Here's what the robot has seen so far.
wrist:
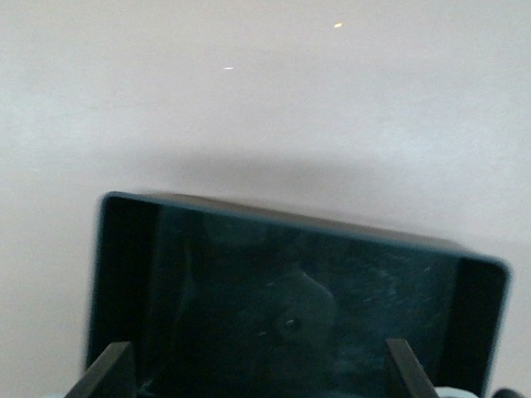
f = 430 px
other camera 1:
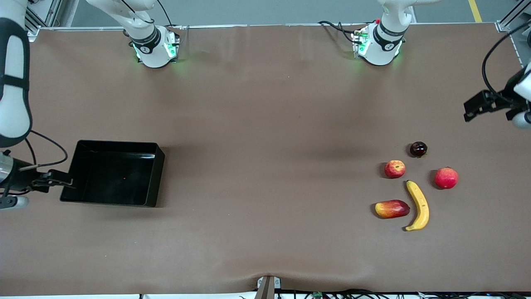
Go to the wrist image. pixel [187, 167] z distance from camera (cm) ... 44.2
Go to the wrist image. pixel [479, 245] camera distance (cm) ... 39.2
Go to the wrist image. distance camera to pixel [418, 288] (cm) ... 40.5
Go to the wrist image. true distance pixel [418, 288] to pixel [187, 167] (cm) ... 25.9
